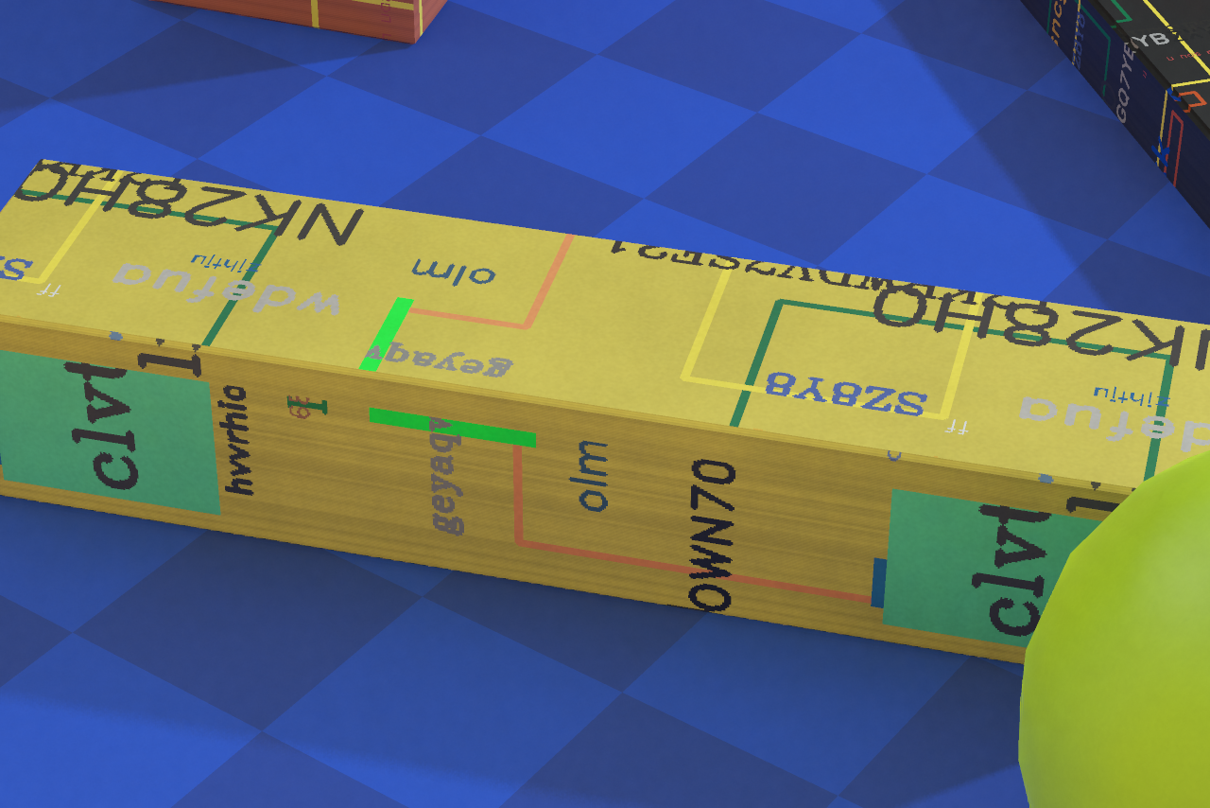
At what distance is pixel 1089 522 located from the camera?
44.5cm

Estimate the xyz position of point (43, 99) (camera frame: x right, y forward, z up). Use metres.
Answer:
(-0.107, 0.595, 0.058)

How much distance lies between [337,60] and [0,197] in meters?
0.08

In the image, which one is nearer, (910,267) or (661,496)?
(661,496)

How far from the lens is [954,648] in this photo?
0.46m

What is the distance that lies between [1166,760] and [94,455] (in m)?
0.19

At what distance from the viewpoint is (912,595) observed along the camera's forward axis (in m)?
0.46

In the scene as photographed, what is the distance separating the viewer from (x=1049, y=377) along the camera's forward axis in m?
0.46

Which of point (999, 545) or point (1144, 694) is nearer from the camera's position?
point (1144, 694)

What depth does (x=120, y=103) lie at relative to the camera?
594 millimetres

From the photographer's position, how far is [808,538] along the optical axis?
0.46 m

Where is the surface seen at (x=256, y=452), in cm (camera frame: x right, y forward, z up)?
(-5.3, 47.6, -0.7)

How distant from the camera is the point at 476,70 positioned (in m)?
0.60

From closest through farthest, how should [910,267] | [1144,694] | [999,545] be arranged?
1. [1144,694]
2. [999,545]
3. [910,267]

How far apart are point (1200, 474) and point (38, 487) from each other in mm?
193

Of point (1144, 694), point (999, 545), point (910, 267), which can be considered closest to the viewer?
point (1144, 694)

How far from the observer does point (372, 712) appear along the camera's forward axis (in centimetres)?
45.5

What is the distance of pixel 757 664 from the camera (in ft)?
1.52

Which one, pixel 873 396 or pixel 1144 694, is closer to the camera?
pixel 1144 694

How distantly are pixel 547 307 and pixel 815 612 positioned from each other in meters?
0.06

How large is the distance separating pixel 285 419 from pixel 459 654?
0.146 feet

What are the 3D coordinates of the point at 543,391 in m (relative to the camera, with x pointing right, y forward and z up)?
(-0.009, 0.458, 0.002)

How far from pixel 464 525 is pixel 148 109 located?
0.15 metres
